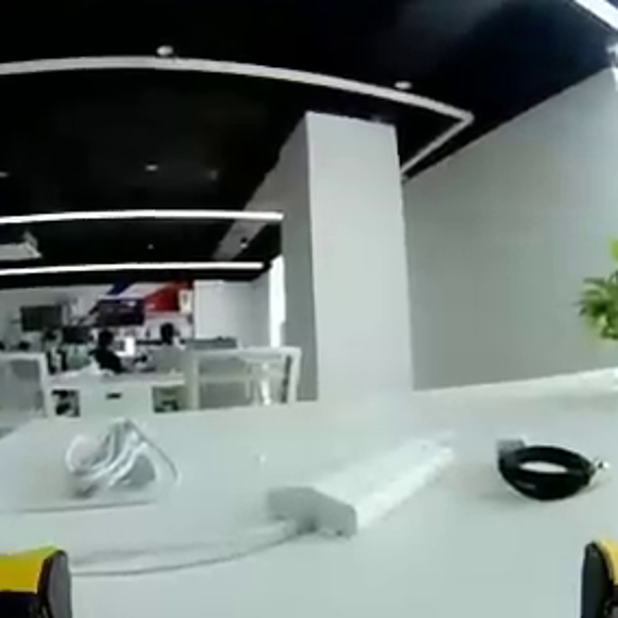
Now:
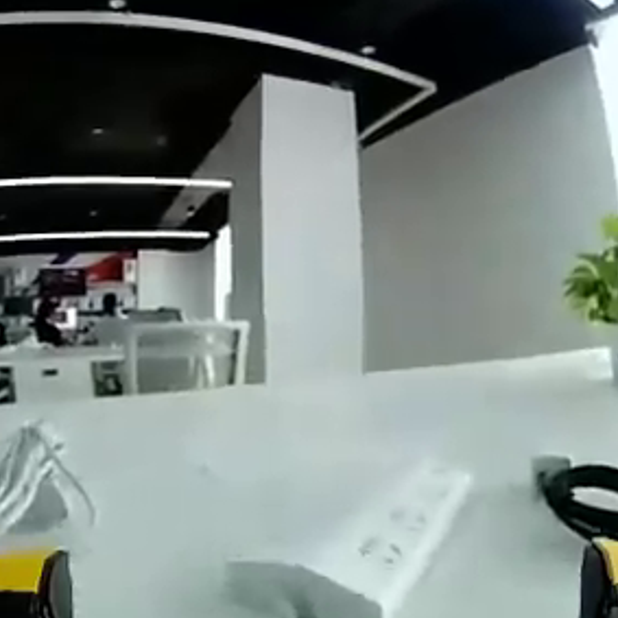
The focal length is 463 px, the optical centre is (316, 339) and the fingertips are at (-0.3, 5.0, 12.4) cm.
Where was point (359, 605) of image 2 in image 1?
[344, 511]
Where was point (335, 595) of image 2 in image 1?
[330, 506]
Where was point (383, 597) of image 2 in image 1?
[360, 503]
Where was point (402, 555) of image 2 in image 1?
[382, 485]
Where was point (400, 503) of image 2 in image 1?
[389, 461]
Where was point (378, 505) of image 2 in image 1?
[373, 461]
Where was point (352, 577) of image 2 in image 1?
[340, 491]
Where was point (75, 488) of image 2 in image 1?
[163, 459]
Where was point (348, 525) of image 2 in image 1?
[348, 468]
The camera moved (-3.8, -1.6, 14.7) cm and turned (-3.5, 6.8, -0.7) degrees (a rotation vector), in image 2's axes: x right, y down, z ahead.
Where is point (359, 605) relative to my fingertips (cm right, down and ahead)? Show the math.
In image 1: (344, 511)
Lens distortion: too large to triangulate
Estimated depth ≈ 18.8 cm
Right of the camera ≈ 2.0 cm
Down from the camera ≈ 12.3 cm
Offset = (right, down, depth) − fingertips = (2.0, 12.3, 18.8) − (-0.3, 5.0, 12.4) = (2.3, 7.3, 6.4) cm
Between the fingers? no
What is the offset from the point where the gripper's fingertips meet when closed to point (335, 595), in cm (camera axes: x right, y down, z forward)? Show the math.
In image 1: (330, 506)
Lens distortion: too large to triangulate
Estimated depth ≈ 19.4 cm
Right of the camera ≈ 0.9 cm
Down from the camera ≈ 12.0 cm
Offset = (right, down, depth) − fingertips = (0.9, 12.0, 19.4) − (-0.3, 5.0, 12.4) = (1.2, 7.0, 7.0) cm
Between the fingers? no
